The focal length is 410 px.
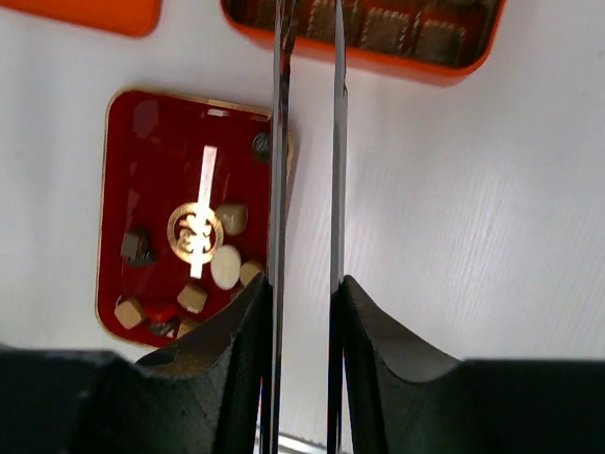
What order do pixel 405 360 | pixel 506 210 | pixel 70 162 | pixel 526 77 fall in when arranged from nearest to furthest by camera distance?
pixel 405 360 → pixel 526 77 → pixel 506 210 → pixel 70 162

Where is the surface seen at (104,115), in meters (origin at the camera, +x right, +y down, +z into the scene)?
(-0.179, -0.101, 0.372)

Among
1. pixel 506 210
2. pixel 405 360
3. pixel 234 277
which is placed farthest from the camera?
pixel 234 277

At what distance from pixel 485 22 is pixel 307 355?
30.9cm

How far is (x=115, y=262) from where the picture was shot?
393 millimetres

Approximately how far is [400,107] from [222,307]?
23.8 centimetres

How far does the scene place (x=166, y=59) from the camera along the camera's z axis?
13.74 inches

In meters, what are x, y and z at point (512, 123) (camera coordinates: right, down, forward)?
(0.160, -0.079, 0.305)

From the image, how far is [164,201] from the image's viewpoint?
37.5cm

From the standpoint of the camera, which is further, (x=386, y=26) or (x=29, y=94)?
(x=29, y=94)

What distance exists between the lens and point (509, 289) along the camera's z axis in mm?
332

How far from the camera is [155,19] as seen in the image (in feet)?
1.11

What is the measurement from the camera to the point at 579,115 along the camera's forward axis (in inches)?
11.62

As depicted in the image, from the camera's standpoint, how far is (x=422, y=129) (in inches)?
12.59

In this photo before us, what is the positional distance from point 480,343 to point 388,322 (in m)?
0.29

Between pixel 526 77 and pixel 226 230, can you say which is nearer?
pixel 526 77

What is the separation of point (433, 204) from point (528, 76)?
4.56 inches

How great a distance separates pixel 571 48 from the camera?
28.7cm

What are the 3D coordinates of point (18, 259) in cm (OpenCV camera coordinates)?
(-29.6, 3.4, 42.6)

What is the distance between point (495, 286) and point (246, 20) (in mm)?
288

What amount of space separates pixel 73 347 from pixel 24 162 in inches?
7.74

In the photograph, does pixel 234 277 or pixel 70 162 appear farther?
pixel 70 162

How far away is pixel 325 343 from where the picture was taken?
0.38 m
